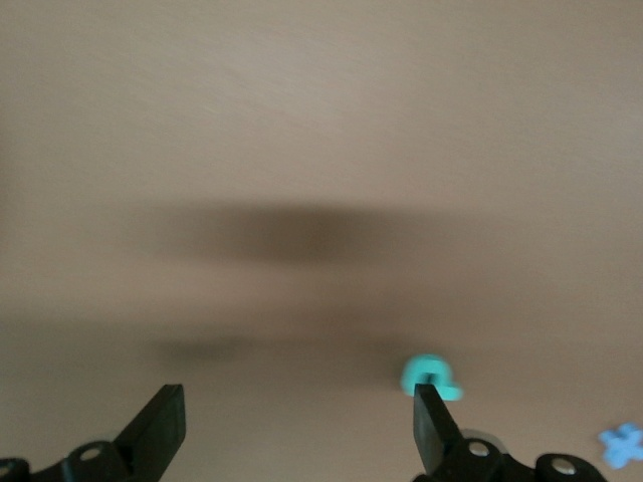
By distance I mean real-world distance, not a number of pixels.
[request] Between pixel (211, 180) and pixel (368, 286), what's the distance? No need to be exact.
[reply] 101 mm.
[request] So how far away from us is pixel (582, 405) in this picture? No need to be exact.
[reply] 247 mm.
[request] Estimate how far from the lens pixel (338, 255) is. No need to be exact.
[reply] 212 mm.
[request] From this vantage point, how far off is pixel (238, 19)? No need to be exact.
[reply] 182 mm.
